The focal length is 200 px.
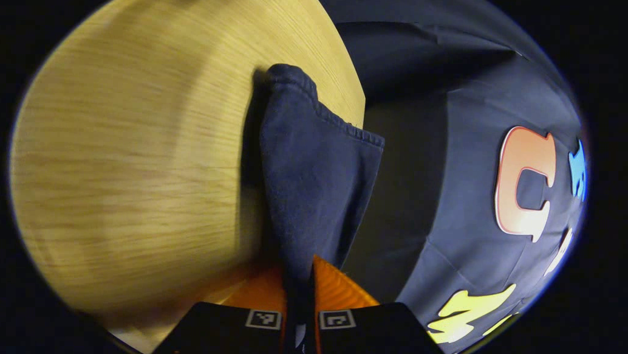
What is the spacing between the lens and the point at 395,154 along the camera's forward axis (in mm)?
360

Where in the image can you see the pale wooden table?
(131, 170)

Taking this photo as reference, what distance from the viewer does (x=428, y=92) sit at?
0.320m

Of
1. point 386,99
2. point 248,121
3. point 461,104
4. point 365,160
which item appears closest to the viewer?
point 248,121

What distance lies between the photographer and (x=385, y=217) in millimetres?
364

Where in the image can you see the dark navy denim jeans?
(313, 182)

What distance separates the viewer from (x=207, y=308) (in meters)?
0.052

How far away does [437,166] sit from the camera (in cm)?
31.4

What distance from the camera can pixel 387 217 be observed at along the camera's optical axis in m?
0.361

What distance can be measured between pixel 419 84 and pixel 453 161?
19.4 centimetres

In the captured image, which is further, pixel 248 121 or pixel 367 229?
pixel 367 229

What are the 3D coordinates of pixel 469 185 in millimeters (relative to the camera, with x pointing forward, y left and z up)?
(286, -298, -17)

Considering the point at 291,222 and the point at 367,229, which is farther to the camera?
the point at 367,229

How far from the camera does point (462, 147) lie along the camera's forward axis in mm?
288

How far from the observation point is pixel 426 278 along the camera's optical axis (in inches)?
12.22

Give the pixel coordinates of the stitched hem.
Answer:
[320,109]

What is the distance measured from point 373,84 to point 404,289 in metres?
0.518

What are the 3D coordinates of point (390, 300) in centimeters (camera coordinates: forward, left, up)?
(33.5, -17.8, -31.7)

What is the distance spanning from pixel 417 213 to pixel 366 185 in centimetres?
20.6

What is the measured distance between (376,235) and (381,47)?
46.6 centimetres
